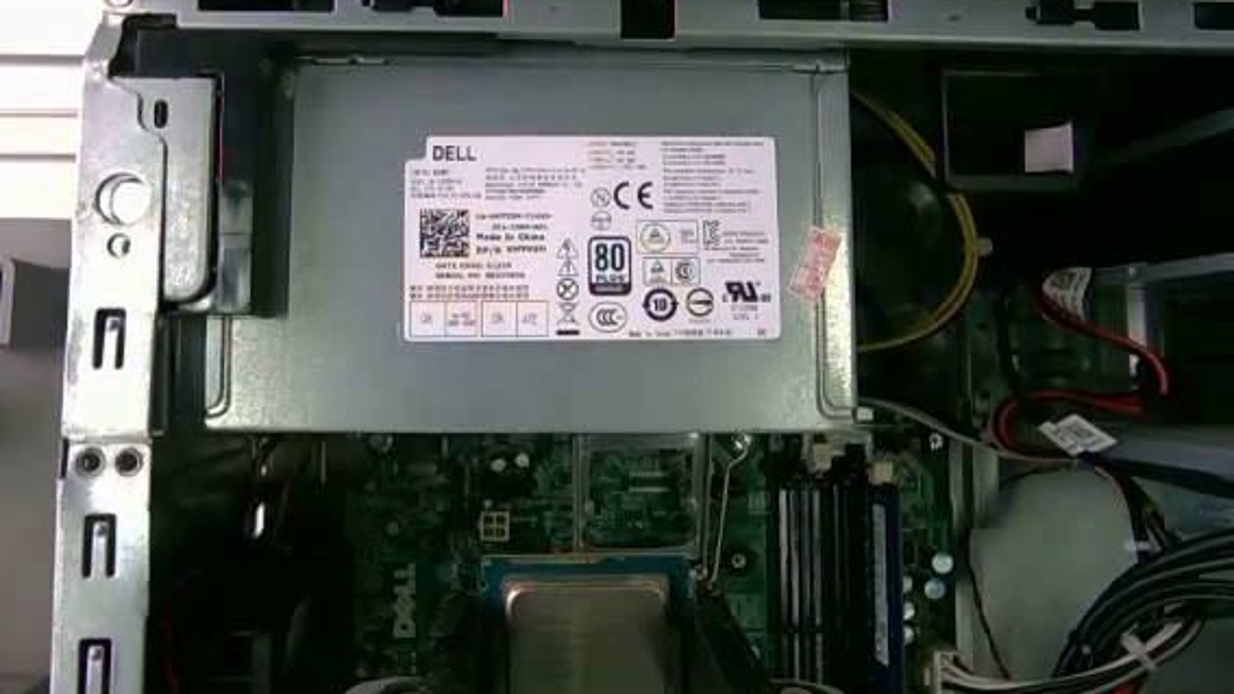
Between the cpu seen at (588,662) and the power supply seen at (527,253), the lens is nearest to the cpu.
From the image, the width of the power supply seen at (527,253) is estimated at 7.9 cm.
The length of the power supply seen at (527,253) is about 11.7 cm.
